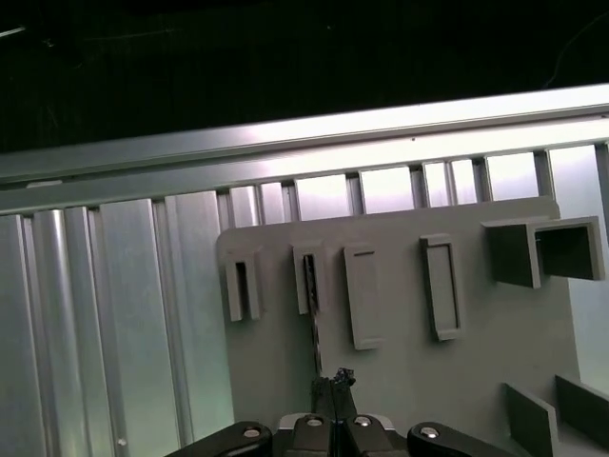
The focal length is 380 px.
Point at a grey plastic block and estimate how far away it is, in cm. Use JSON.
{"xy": [442, 275], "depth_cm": 21.4}
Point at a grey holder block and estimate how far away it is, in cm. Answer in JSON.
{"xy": [529, 249], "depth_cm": 18.7}
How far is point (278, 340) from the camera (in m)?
0.221
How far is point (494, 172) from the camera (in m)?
0.232
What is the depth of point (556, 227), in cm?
18.9
